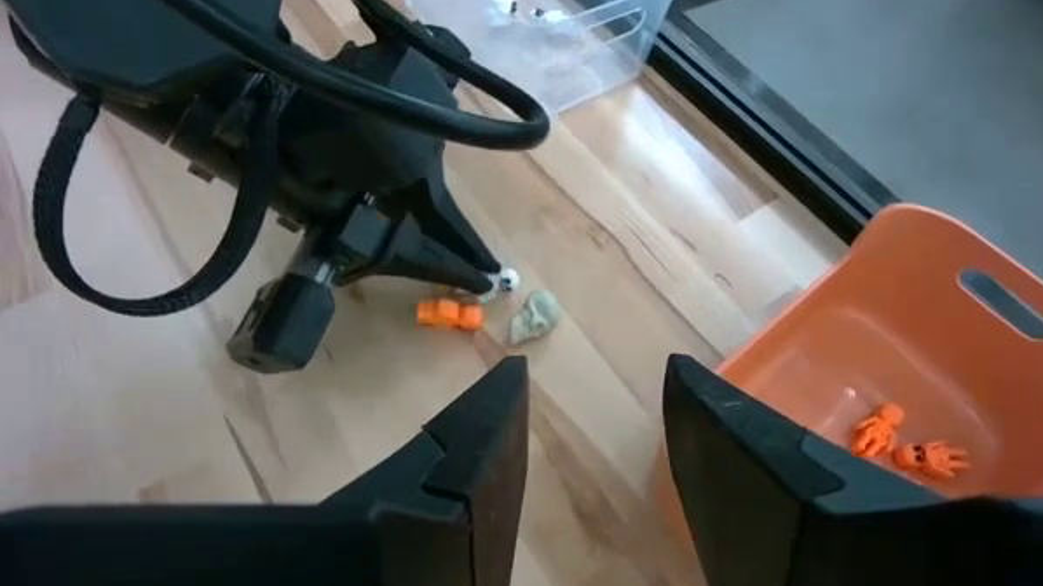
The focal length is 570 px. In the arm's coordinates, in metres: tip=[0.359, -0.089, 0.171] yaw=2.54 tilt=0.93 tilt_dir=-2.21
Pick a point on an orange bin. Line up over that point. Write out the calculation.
Orange bin: pixel (907, 314)
Going straight down, the gripper lands at: (558, 540)
Offset right in the image: about 0.195 m
Offset up in the image: about 0.115 m
Image right, in the arm's axes = (cos(yaw), sin(yaw)) = (cos(2.54), sin(2.54)) = (-0.824, 0.566)
Image up, in the arm's axes = (-sin(yaw), cos(yaw)) = (-0.566, -0.824)
Move = offset right * image right + offset up * image up = 0.195 * (-0.824, 0.566) + 0.115 * (-0.566, -0.824) = (-0.226, 0.016) m
New position = tip + move = (0.359, -0.089) + (-0.226, 0.016) = (0.133, -0.073) m
Distance to move = sqrt((-0.226)^2 + 0.016^2) = 0.227 m
Lined up to begin with (within 0.02 m)? 0.227 >= 0.02, so no
